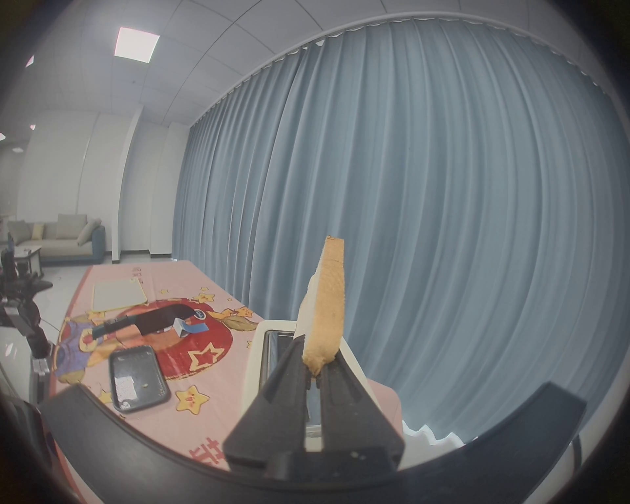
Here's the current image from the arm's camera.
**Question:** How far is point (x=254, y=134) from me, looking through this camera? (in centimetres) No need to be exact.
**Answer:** approximately 133 centimetres

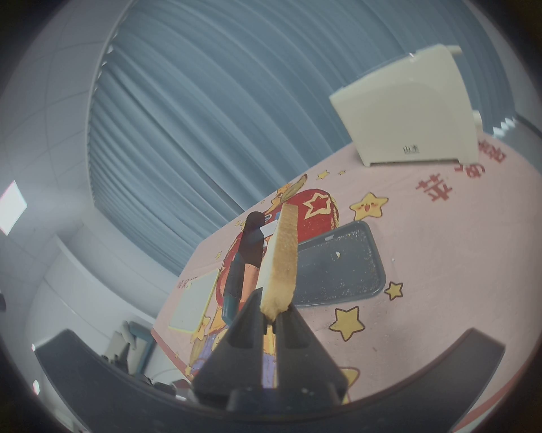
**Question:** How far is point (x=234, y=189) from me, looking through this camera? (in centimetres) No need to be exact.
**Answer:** approximately 115 centimetres

